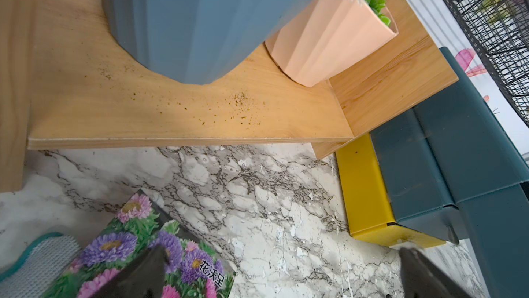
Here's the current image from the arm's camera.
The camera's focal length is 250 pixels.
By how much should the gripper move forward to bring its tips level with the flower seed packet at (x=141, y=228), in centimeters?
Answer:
6.9
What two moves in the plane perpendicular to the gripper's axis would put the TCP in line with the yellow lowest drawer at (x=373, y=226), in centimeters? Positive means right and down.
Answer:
(12.9, 19.0)
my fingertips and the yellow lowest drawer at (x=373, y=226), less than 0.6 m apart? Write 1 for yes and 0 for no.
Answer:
1
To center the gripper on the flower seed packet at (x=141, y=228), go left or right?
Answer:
left
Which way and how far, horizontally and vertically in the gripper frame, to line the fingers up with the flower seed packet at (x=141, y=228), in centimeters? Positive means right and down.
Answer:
(-10.4, 6.3)
